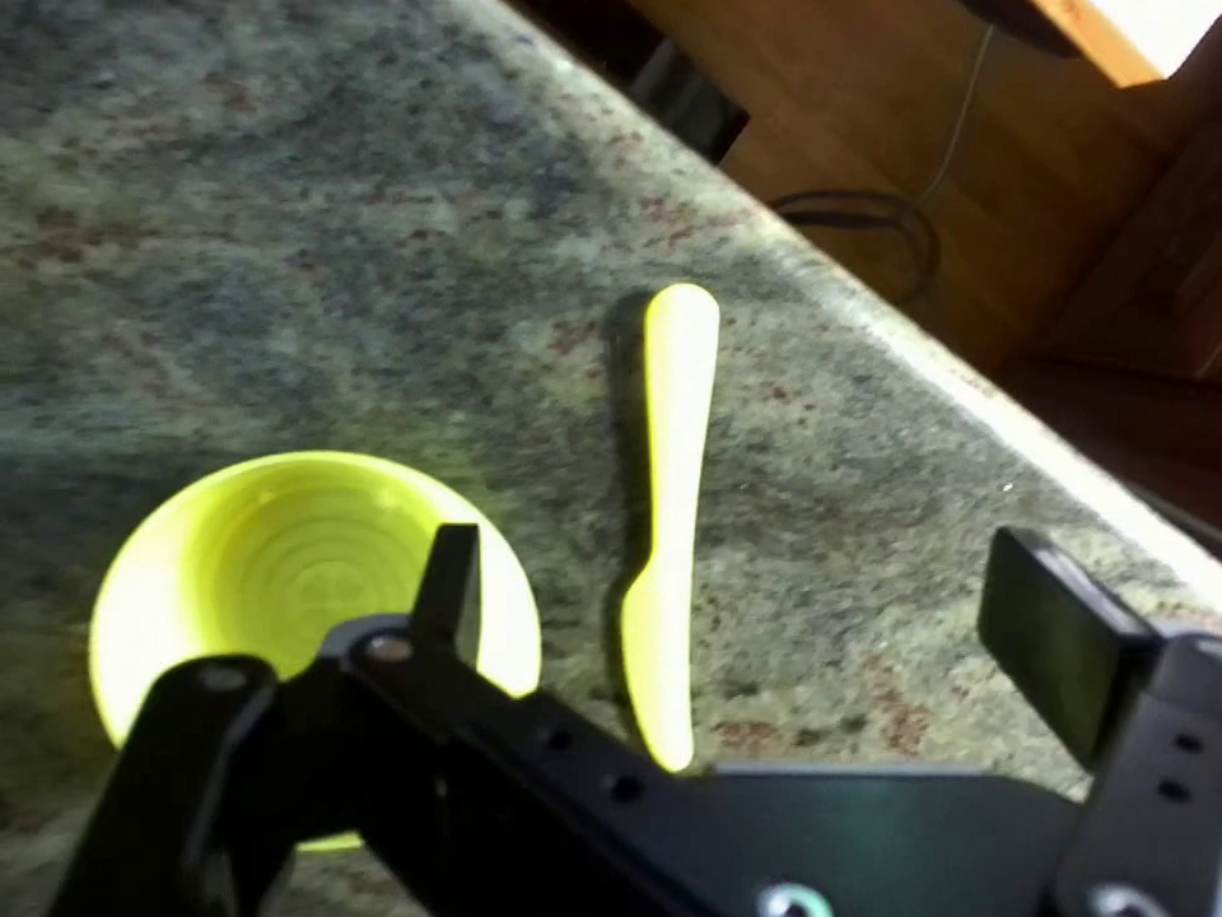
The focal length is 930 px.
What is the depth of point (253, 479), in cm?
27.0
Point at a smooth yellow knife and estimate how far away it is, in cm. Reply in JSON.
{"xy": [680, 320], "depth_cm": 30.1}
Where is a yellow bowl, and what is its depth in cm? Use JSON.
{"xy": [278, 552], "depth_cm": 29.4}
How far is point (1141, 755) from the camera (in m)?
0.09
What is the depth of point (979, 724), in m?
0.36
